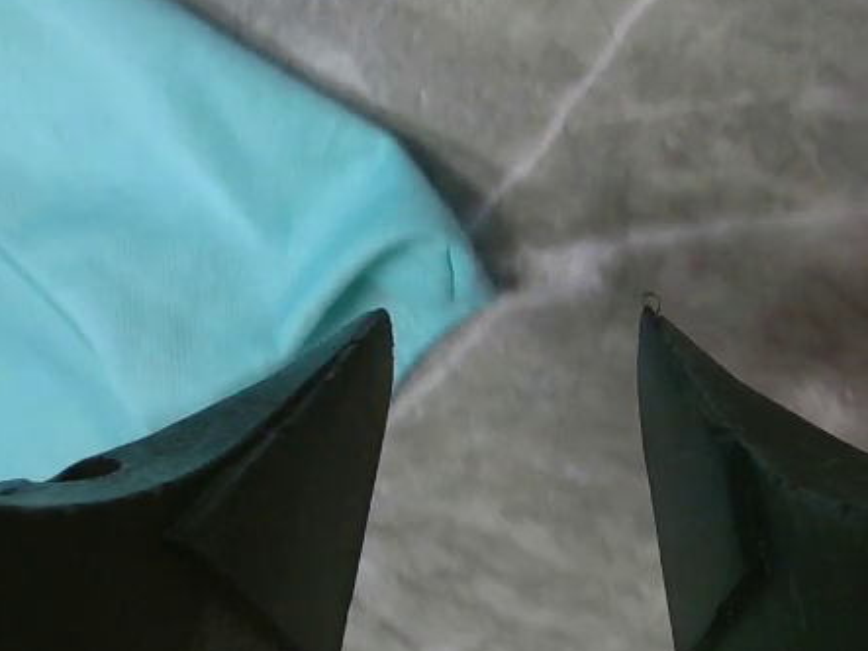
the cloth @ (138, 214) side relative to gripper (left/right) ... left
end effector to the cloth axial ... 4.9 centimetres
